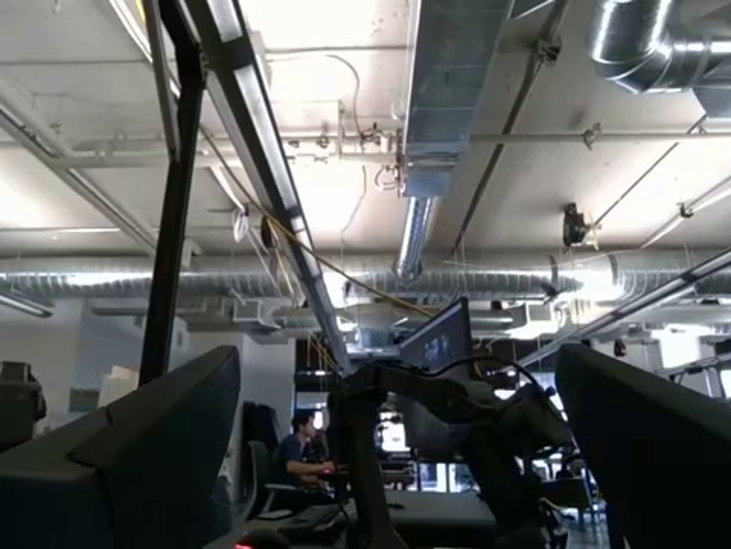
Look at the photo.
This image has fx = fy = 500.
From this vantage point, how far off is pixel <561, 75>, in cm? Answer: 235cm.
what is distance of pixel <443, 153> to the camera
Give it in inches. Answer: 92in.
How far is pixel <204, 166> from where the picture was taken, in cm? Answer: 302cm.
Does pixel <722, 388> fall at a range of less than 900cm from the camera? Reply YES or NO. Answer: YES.
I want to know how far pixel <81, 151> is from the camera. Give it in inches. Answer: 111in.
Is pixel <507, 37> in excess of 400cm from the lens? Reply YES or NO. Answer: NO.
